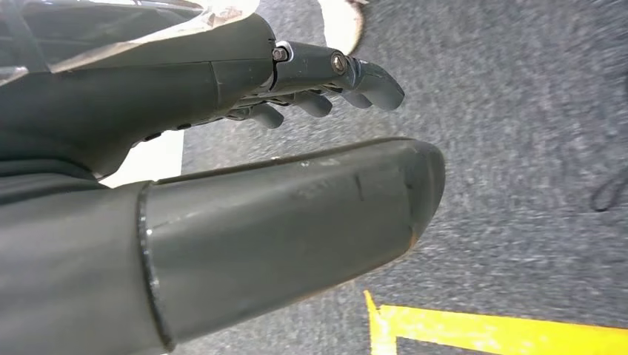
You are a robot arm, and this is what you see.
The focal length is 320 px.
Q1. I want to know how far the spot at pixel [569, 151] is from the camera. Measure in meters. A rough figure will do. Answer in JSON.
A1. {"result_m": 0.40}

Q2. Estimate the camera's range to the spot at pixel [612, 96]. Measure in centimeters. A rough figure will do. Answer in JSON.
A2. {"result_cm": 38}

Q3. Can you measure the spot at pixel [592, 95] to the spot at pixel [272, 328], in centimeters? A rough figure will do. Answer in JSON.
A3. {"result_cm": 70}

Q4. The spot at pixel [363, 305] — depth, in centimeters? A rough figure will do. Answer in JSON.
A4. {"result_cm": 57}

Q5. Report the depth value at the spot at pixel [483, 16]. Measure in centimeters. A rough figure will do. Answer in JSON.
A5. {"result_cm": 47}

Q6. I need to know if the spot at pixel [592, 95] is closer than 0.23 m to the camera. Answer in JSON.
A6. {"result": false}

